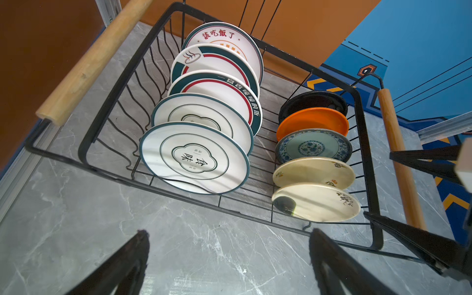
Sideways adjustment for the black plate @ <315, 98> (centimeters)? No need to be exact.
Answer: Looks like 19 centimeters to the right.
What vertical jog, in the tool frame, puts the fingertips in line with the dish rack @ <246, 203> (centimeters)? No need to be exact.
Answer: For the arm to point straight at the dish rack @ <246, 203>, its up/down shift in the gripper's own frame is 19 centimeters down.
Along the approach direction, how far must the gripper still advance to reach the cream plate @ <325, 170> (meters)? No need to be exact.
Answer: 0.21 meters in the pointing direction.
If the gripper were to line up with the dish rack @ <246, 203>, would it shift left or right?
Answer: Right for the dish rack @ <246, 203>.
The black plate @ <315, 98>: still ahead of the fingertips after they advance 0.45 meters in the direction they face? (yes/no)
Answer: no
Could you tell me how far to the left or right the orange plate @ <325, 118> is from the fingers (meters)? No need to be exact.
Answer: It's 0.20 meters to the right.
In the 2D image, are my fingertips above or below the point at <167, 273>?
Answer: The fingertips appear above the point at <167, 273> in the 2D image.
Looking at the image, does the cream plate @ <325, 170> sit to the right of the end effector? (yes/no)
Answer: yes
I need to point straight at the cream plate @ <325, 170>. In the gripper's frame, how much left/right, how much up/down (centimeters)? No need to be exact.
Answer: Move 20 centimeters to the right and 10 centimeters down.
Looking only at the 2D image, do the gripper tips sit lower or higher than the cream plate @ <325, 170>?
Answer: In the 2D image, the gripper tips appear lower than the cream plate @ <325, 170>.
